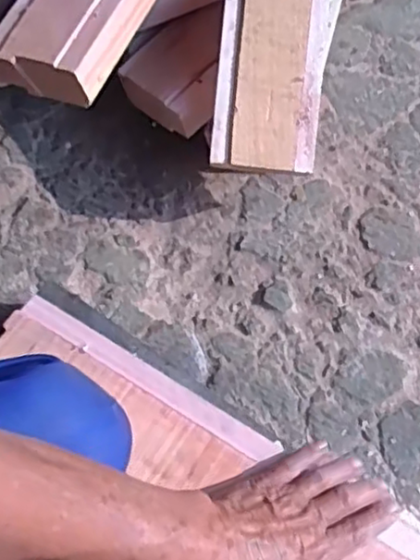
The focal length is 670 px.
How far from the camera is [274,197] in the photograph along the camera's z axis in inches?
31.51

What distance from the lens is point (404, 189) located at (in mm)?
798

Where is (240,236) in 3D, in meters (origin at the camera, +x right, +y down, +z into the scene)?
(0.037, -0.051, 0.786)

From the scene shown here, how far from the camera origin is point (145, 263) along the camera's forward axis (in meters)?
0.773

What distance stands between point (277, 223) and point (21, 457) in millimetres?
497

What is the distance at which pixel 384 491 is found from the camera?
52.7cm

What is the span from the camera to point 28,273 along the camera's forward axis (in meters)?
0.768

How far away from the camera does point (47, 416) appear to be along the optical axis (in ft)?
1.442

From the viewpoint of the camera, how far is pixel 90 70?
2.115 feet

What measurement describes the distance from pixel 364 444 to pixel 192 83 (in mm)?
427

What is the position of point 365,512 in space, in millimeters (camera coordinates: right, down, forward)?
(121, 179, 513)

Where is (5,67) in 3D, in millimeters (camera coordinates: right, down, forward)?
(-198, -208, 671)

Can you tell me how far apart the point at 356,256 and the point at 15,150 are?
17.03 inches

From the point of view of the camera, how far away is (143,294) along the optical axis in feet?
2.483

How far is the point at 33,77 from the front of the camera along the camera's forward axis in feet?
2.195
